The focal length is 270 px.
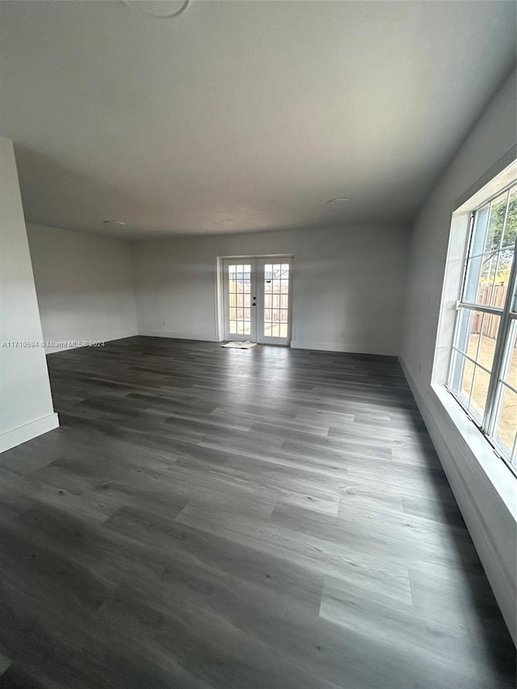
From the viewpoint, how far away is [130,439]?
2375 mm

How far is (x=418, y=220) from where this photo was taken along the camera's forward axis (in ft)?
13.4

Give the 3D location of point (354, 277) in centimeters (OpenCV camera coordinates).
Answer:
(185, -130, 525)

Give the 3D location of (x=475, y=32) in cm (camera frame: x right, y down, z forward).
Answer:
(95, -137, 119)

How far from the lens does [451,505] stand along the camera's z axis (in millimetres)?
1639

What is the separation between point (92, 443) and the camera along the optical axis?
2.30m

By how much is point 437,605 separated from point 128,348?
5925 millimetres

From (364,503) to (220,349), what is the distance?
14.3 ft

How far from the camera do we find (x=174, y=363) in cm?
466

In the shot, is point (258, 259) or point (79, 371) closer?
point (79, 371)

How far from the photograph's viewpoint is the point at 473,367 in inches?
79.3

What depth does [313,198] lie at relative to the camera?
3.44 meters

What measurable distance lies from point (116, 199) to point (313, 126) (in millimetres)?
2770

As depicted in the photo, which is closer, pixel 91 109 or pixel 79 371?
pixel 91 109

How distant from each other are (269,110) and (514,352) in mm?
2025

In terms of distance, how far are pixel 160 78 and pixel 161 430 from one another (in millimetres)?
2490

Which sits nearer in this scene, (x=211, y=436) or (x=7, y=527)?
(x=7, y=527)

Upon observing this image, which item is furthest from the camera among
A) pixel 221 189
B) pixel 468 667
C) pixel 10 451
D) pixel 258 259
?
pixel 258 259

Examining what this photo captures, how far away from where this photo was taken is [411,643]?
1.01 meters

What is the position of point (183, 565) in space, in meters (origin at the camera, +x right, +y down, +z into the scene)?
(-0.36, 1.06, 1.31)

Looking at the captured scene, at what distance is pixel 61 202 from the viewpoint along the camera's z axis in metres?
3.61

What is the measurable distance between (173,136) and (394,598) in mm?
3012

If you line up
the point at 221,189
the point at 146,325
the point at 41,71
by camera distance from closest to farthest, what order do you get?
the point at 41,71, the point at 221,189, the point at 146,325
